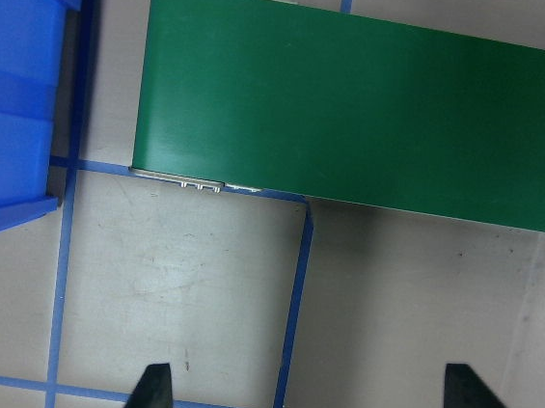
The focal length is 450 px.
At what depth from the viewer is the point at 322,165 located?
37.7 cm

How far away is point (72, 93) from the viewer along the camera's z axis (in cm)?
43.6

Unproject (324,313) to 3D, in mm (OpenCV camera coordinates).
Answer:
(55, 116, 468)

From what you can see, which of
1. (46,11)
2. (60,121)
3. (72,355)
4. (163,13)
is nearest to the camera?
(163,13)

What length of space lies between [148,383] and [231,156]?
26.2 cm

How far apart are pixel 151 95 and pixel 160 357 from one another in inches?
10.72

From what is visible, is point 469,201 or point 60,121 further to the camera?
point 60,121

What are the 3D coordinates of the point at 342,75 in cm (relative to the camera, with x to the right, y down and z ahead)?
(5.8, -10.6, 37.0)

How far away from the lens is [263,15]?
362 millimetres

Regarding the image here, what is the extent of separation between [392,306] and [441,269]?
0.064 m

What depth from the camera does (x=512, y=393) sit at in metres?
0.482

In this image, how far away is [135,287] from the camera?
46.2cm

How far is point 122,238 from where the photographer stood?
0.455 m

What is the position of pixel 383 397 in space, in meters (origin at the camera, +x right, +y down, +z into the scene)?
(0.120, 0.210, 0.480)

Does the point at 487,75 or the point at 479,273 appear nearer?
the point at 487,75

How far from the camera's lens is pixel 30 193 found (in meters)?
0.410

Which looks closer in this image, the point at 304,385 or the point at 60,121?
the point at 60,121

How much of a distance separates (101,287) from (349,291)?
0.257 metres

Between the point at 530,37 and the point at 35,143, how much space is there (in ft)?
1.571

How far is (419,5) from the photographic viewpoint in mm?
431

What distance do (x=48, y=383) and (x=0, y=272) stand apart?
0.128 m

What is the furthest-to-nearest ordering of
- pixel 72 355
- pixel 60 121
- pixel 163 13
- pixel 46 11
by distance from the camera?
pixel 72 355 → pixel 60 121 → pixel 46 11 → pixel 163 13

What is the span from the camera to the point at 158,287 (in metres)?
0.462
